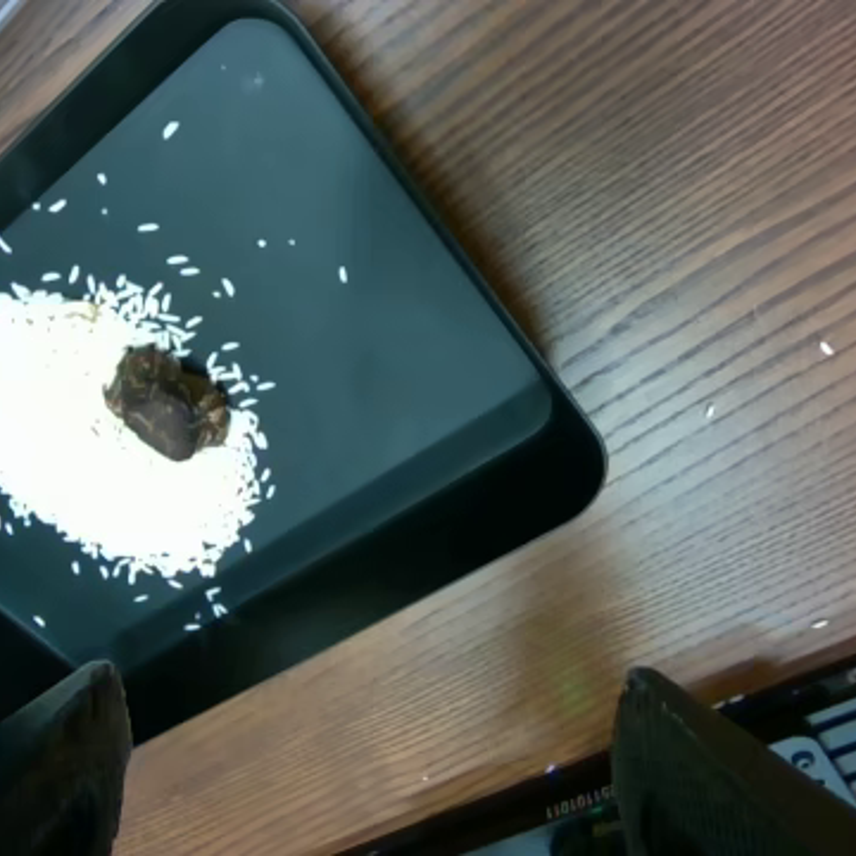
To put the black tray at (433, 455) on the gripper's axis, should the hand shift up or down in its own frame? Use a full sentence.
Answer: In the gripper frame, the vertical direction toward the black tray at (433, 455) is down.
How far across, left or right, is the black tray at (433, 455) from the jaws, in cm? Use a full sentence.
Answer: Measured sideways from the fingers, the position of the black tray at (433, 455) is 2.4 cm right.
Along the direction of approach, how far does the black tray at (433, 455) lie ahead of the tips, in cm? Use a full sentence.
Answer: Counting only the direction the gripper points, the black tray at (433, 455) is ahead of the jaw tips by 18.4 cm.
